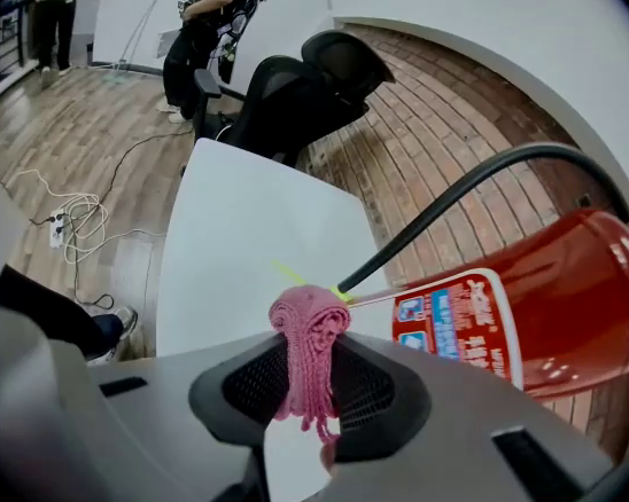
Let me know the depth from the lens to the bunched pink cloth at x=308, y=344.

93 mm

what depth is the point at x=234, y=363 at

62 mm

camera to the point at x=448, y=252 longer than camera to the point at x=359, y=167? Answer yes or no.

no

